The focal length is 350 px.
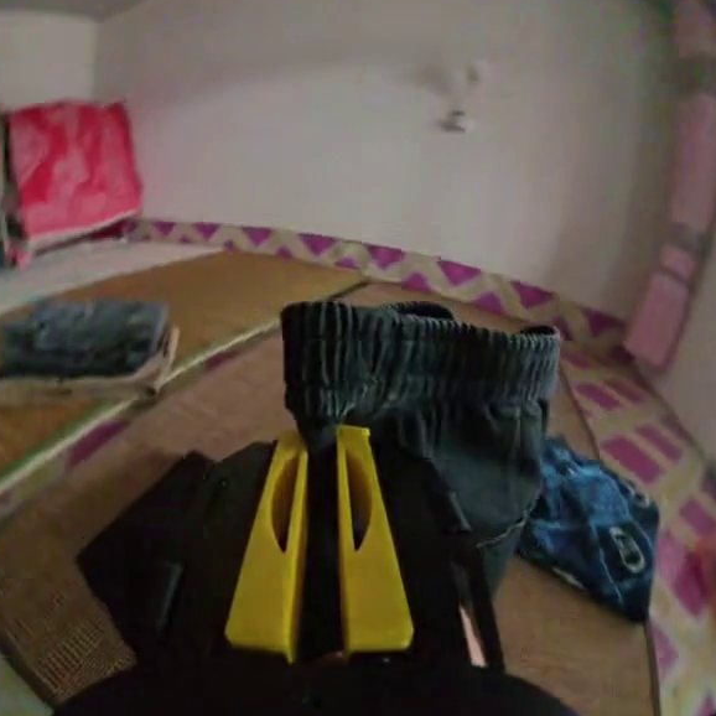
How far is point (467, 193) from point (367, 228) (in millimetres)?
558

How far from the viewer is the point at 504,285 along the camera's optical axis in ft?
5.895

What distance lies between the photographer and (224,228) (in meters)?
2.133

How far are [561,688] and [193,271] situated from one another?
181.4cm

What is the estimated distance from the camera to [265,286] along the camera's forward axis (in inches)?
56.22

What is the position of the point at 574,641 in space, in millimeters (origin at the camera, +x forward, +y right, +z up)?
(321, 304, -353)

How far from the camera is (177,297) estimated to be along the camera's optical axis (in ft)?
3.875

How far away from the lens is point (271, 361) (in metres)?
0.852

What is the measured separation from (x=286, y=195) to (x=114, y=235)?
53.48 inches

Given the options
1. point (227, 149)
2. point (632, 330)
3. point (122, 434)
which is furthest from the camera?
point (227, 149)

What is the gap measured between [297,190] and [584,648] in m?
2.199

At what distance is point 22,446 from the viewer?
429 millimetres

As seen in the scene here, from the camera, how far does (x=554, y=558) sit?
0.420m

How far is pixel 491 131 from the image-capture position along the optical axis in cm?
156.4

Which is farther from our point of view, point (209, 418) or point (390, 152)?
point (390, 152)

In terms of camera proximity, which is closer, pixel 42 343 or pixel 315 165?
pixel 42 343

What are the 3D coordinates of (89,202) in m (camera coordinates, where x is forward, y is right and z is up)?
(1.882, -1.727, 1.141)

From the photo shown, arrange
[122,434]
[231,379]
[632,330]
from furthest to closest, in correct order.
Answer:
[632,330], [231,379], [122,434]

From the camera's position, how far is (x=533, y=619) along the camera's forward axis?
0.350m

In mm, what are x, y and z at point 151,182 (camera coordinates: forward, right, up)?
(2142, -1397, 1309)

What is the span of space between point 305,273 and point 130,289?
816 millimetres

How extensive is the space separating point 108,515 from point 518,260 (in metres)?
1.933

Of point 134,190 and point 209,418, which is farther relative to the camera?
point 134,190
